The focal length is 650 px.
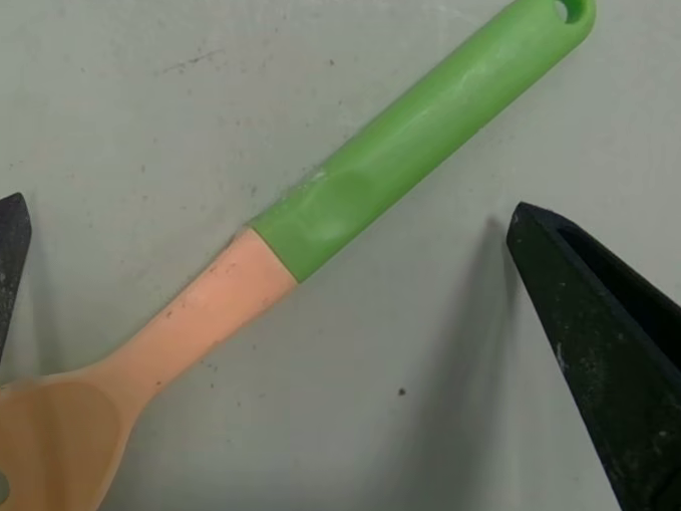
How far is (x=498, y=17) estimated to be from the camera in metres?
0.125

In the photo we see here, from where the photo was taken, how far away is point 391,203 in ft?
0.404

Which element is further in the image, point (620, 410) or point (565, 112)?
point (565, 112)

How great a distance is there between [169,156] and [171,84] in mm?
14

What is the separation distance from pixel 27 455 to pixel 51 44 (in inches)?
3.16

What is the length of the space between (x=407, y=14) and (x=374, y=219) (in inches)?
1.64

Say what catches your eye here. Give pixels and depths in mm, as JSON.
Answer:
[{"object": "spatula", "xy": [286, 255], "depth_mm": 117}]

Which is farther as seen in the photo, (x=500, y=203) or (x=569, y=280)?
(x=500, y=203)

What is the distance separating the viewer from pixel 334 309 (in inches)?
5.29

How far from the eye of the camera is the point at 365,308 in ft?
0.444

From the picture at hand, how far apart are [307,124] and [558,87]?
0.167 ft

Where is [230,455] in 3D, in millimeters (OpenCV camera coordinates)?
(-23, 42, 134)

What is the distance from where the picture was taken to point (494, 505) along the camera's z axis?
147 mm

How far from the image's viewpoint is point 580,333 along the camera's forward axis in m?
0.107

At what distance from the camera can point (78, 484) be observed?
120mm

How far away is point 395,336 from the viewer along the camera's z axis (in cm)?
13.8

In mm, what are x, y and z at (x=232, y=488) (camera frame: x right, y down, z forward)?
(-23, 49, 135)
